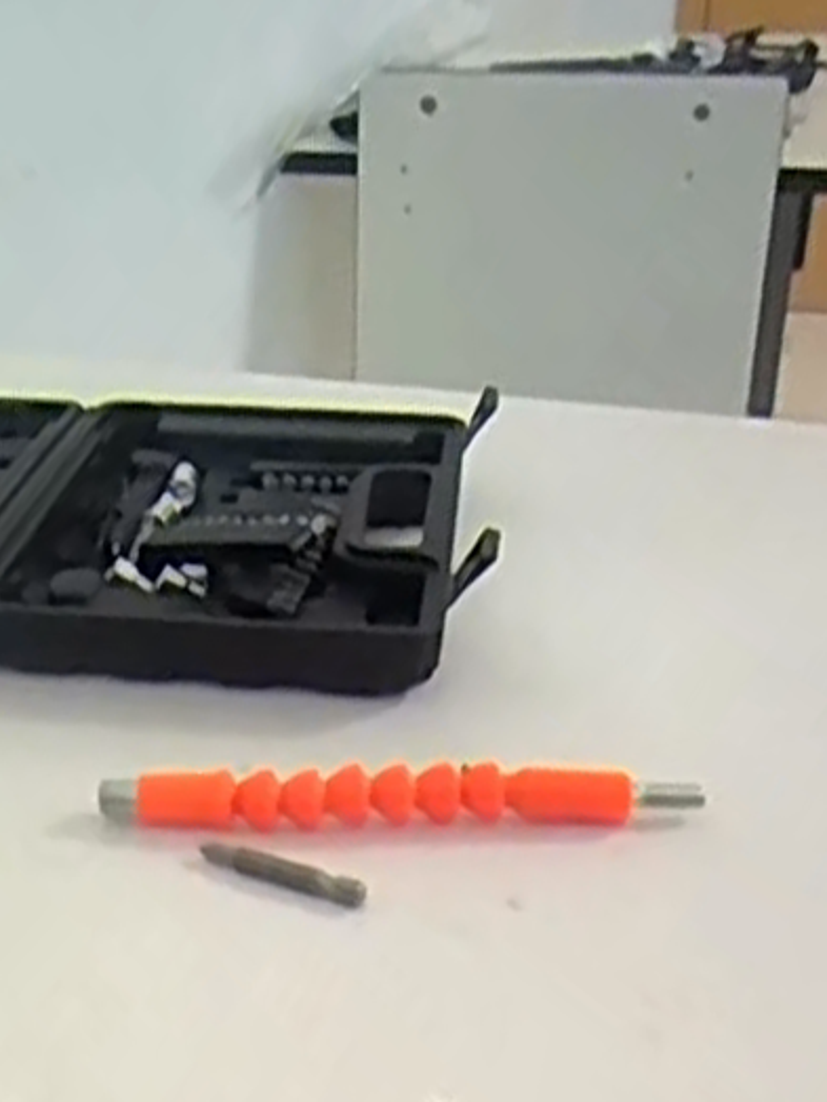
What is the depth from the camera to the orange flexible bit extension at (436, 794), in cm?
43.2
